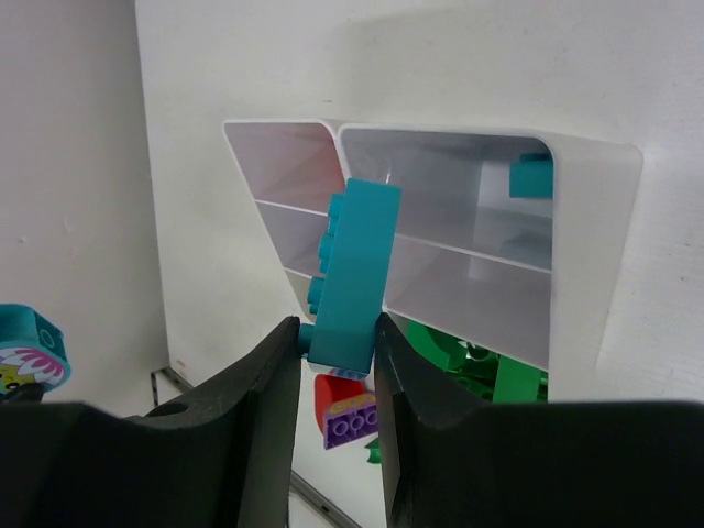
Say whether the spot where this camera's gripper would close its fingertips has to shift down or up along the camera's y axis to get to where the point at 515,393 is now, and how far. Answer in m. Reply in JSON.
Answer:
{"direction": "down", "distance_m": 0.040}

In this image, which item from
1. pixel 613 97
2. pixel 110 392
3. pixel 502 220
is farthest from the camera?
pixel 110 392

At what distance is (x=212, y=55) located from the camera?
0.483 meters

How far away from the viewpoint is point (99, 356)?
0.742 m

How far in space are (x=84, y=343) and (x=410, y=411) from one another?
0.806 metres

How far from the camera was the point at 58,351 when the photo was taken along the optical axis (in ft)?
0.877

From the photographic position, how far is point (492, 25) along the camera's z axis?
10.42 inches

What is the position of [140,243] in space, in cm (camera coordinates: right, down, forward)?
(-37.5, -4.1, 75.9)

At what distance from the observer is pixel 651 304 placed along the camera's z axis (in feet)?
0.767

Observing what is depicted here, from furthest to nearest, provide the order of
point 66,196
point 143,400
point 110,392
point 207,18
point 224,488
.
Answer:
point 143,400 > point 110,392 > point 66,196 > point 207,18 > point 224,488

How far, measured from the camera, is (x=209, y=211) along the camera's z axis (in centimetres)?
55.4

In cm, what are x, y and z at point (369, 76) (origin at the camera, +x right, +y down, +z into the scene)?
(1.2, -14.9, 33.8)

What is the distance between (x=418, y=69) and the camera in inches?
12.05

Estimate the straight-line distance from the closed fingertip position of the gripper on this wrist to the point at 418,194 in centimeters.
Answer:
11.8

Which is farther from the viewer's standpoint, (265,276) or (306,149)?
(265,276)

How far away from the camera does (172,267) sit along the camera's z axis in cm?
66.8

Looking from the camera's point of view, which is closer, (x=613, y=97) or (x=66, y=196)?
(x=613, y=97)

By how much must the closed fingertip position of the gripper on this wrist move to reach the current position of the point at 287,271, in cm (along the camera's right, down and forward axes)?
(-4.2, -1.6, 16.1)

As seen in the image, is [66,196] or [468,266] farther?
[66,196]

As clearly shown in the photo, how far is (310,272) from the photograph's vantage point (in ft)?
0.973

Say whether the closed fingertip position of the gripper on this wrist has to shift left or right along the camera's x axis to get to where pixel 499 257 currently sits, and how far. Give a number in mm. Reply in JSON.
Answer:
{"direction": "right", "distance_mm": 63}

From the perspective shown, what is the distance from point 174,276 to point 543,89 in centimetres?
58.5

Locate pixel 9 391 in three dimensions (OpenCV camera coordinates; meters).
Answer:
(-0.218, 0.078, 0.272)

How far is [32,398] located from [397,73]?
333mm

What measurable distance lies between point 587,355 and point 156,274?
74.0cm

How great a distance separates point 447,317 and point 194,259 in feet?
1.532

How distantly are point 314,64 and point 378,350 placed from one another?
33.2cm
